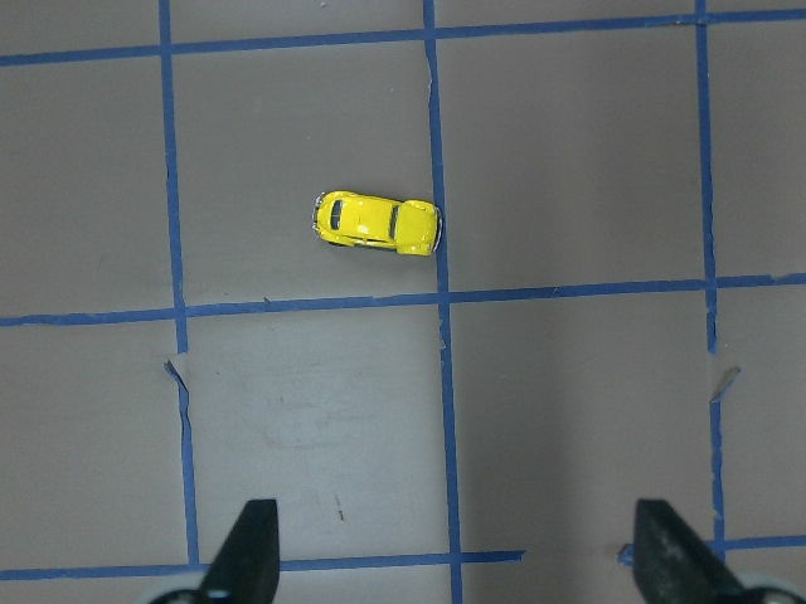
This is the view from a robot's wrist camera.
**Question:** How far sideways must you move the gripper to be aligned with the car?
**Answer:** 60 millimetres left

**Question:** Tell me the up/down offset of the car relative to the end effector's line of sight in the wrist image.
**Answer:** 93 millimetres up

